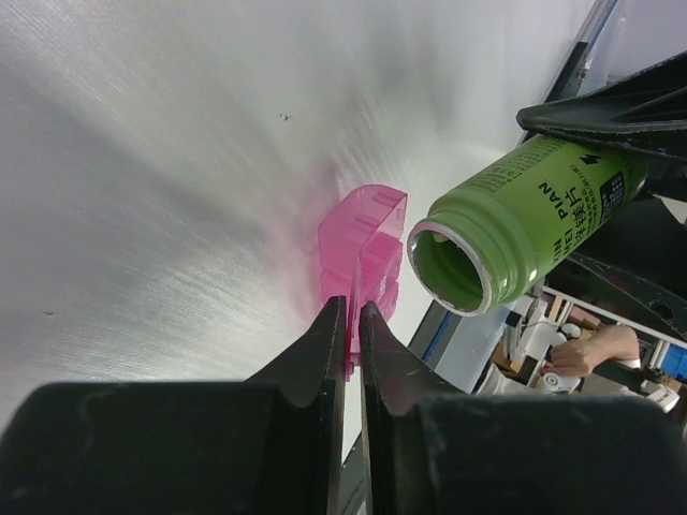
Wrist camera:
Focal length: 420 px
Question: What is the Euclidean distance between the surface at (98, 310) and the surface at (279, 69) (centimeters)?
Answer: 8.7

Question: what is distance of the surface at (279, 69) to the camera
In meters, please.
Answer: 0.129

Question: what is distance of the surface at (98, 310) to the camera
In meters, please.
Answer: 0.111

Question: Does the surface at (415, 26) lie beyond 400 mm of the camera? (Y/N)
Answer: N

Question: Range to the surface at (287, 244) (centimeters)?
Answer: 16.7

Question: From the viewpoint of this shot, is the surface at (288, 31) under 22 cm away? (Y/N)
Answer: Y

